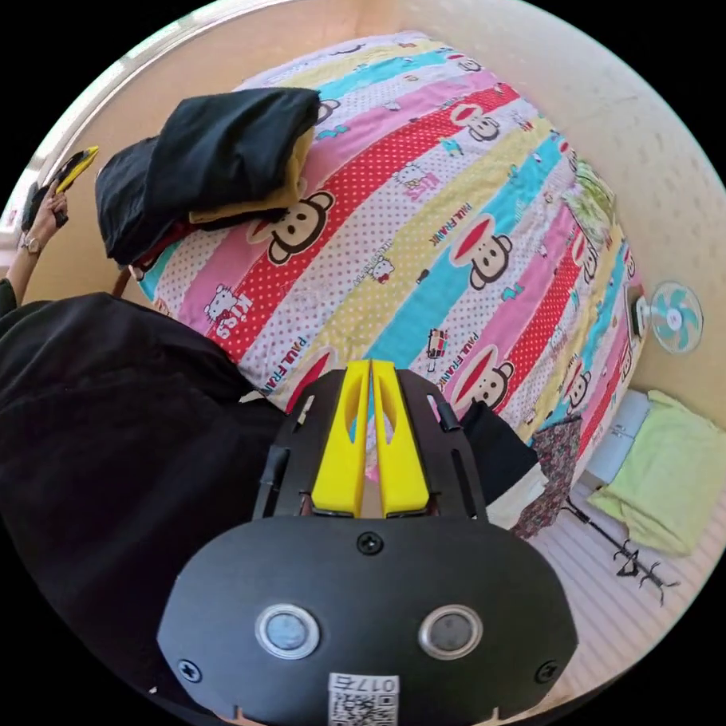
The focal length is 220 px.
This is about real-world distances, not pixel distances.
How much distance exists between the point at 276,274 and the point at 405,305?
11.63 inches

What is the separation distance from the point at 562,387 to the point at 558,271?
390mm

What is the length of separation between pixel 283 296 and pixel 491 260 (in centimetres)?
52.6

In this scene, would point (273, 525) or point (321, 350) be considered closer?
point (273, 525)

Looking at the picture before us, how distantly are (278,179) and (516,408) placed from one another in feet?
2.708

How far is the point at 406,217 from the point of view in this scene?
1.483 ft

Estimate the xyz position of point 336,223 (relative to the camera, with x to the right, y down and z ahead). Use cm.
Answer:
(-6.0, -30.7, 43.8)

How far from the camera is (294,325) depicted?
1.527ft

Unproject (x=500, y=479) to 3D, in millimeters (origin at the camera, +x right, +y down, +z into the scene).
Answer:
(399, 336, 520)

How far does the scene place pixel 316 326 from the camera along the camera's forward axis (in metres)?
0.473

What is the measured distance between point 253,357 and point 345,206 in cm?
39.4

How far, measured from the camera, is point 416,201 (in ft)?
1.462

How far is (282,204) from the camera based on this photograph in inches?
14.31

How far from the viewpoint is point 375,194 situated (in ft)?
1.420

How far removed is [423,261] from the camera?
478 millimetres

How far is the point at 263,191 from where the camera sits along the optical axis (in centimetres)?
32.9

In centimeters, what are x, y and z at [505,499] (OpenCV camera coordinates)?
(43.4, 41.4, 51.9)

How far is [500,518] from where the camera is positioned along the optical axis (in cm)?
52.9

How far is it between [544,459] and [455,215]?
83.2 centimetres

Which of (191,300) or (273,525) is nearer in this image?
(273,525)
